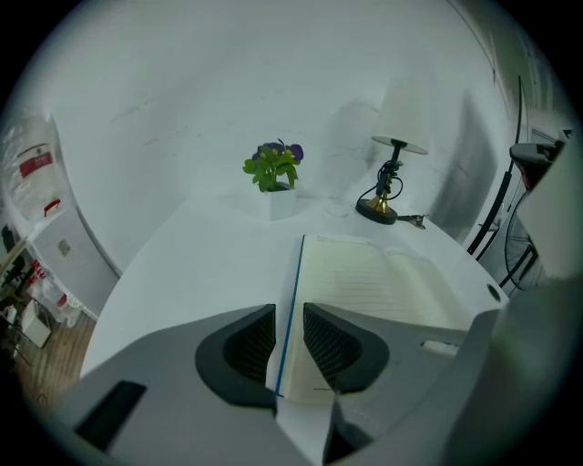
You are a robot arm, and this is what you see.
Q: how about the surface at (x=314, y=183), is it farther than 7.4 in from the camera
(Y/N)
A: Y
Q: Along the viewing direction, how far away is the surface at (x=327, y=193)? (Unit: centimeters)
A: 42.3 cm
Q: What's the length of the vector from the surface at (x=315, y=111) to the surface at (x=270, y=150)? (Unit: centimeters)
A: 21.5 cm
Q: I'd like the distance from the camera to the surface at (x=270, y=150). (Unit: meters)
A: 0.219 m
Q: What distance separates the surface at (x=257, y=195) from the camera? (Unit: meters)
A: 0.390 m
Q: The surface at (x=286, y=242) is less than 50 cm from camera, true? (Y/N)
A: Y
